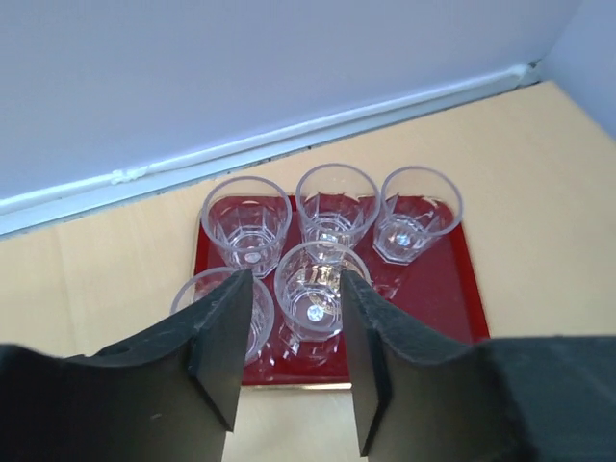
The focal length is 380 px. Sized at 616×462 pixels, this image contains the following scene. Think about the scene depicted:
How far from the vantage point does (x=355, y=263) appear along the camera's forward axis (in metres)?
0.325

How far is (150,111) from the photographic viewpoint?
1.075ft

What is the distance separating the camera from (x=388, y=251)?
0.329m

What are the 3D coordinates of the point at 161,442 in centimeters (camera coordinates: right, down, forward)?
(-2.5, 3.4, 6.2)

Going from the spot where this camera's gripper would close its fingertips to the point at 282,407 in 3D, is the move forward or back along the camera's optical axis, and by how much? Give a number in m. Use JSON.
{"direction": "forward", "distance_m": 0.126}

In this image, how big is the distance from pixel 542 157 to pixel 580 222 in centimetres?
8.6

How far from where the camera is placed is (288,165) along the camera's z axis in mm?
384

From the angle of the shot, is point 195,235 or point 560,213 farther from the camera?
point 560,213

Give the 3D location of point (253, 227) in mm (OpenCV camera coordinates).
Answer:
(-49, -8, 325)

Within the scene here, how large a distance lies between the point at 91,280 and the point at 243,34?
23.7 centimetres

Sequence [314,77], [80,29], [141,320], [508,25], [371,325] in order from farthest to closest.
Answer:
1. [508,25]
2. [314,77]
3. [141,320]
4. [80,29]
5. [371,325]

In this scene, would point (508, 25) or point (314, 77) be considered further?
point (508, 25)

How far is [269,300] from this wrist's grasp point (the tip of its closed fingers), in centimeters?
15.0

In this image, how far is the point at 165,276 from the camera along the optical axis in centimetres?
31.7

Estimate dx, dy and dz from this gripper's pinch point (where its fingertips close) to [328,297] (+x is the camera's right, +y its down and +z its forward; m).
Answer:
(0.021, 0.035, 0.164)

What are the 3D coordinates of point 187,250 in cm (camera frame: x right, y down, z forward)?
(-10.8, 1.2, 32.9)

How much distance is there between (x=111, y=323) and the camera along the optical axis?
294mm

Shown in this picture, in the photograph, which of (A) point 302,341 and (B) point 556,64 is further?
(B) point 556,64

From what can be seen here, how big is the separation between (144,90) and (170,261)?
0.469 feet

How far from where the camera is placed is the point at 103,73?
28.2 cm

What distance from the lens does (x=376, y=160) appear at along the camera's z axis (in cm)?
39.6

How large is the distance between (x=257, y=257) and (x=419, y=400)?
0.264 metres

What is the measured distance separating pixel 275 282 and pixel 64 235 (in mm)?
193

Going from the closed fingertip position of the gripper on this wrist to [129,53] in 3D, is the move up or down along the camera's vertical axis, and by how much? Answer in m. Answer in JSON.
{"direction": "up", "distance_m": 0.152}

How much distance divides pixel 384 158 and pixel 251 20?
183 millimetres

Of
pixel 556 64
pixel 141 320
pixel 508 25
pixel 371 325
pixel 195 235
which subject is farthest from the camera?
pixel 556 64

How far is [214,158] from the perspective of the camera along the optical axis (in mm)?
400
